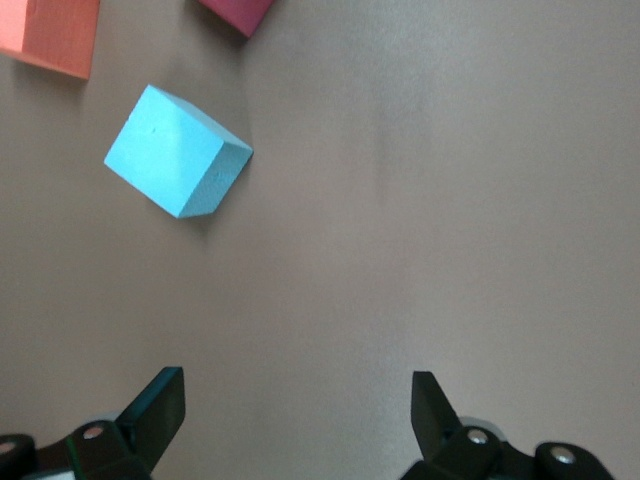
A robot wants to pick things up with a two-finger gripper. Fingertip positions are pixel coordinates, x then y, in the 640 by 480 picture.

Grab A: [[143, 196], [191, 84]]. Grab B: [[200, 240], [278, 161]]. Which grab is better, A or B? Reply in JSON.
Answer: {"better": "A", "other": "slips"}

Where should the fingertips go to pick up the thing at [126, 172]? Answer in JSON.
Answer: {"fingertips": [[168, 215], [242, 123]]}

